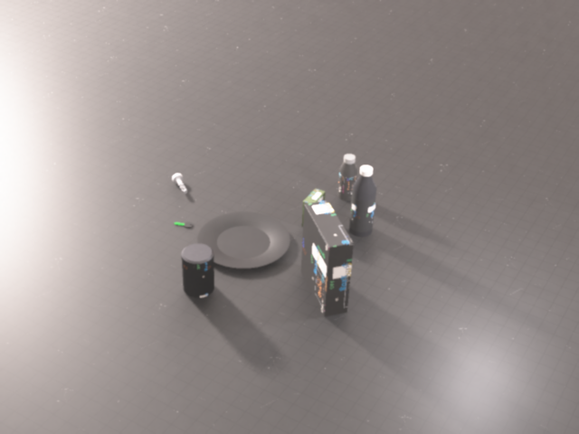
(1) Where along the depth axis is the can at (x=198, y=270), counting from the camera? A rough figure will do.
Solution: 201 centimetres
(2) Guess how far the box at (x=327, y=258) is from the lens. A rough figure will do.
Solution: 193 centimetres
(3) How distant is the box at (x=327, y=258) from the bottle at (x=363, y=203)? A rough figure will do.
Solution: 32 centimetres
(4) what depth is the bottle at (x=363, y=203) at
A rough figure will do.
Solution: 221 centimetres
